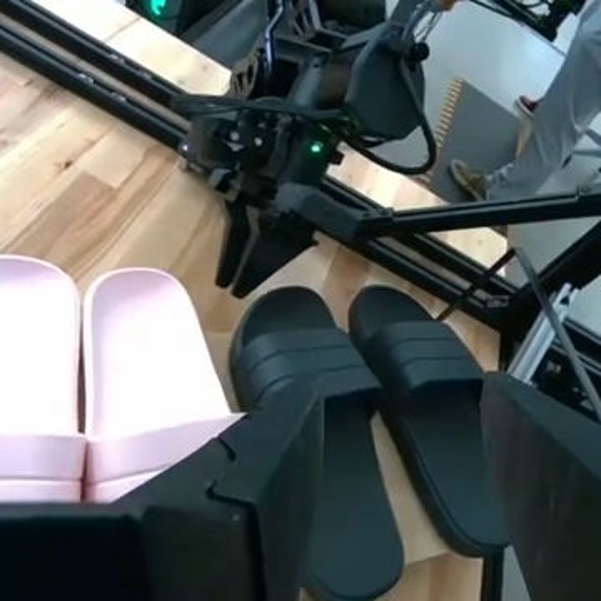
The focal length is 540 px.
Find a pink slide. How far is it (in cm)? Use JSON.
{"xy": [157, 409], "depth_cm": 34.9}
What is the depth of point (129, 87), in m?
0.60
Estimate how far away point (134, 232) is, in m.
0.51
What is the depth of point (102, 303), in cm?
36.9
